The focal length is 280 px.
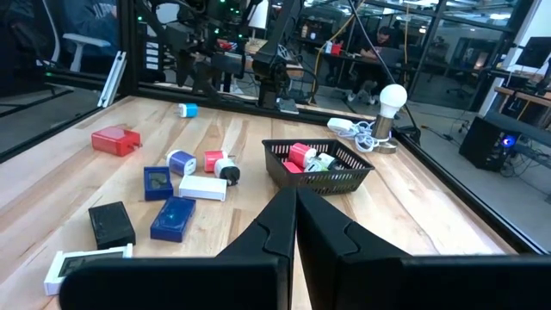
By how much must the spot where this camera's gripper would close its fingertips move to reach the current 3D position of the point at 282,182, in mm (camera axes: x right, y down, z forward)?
(1, 22, 314)

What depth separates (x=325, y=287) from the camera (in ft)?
0.224

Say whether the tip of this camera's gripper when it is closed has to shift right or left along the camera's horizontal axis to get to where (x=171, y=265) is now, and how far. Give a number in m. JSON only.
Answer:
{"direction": "left", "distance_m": 0.023}

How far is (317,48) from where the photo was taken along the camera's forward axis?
12.834ft

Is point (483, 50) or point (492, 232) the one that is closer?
point (492, 232)

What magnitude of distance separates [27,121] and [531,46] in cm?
550.7

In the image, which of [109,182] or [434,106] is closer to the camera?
[109,182]

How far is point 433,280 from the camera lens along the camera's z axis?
34 millimetres

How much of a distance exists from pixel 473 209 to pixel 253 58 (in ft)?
1.835

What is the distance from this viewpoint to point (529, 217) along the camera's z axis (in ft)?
7.445

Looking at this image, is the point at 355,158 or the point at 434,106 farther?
the point at 434,106

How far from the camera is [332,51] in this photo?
3.982m

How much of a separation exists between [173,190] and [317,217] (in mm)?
346

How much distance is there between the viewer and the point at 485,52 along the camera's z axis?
154.83 inches

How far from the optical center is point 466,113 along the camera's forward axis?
4190mm

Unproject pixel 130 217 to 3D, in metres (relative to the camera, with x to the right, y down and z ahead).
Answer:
(-0.170, 0.073, 0.328)

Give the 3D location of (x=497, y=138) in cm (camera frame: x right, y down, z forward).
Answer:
(235.3, -18.5, 293.6)

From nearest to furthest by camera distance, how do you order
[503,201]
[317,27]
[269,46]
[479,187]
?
[269,46], [503,201], [479,187], [317,27]

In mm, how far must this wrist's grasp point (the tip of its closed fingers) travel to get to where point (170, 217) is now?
248

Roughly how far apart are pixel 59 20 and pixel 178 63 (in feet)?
1.949

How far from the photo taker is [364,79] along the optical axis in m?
4.195

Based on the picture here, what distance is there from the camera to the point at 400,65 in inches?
166.66

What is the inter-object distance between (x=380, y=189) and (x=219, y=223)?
0.297 m

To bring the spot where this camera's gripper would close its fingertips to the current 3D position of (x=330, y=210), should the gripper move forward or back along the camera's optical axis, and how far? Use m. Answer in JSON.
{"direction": "back", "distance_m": 0.027}

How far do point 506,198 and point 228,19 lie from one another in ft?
9.882

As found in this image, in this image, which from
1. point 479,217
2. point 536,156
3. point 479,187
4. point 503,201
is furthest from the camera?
point 536,156

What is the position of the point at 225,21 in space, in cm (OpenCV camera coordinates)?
(-9.7, -26.7, 55.3)
